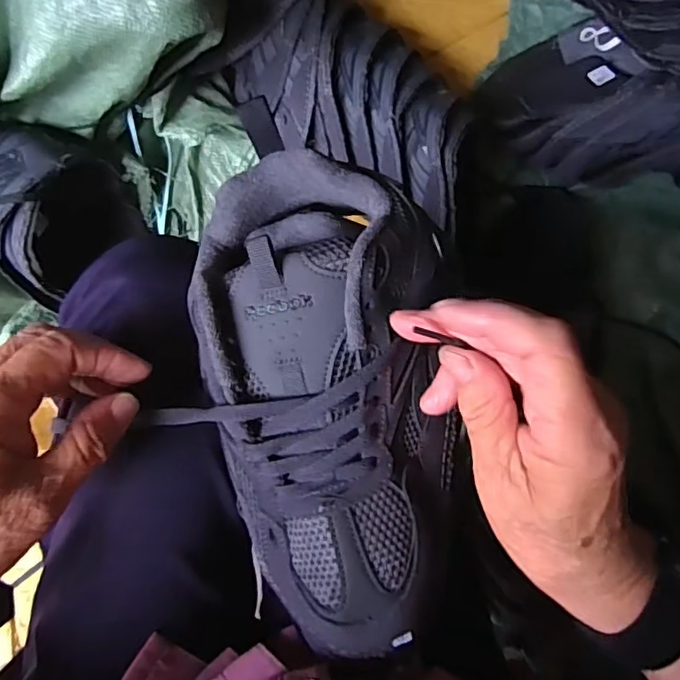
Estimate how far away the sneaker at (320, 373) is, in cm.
28.2
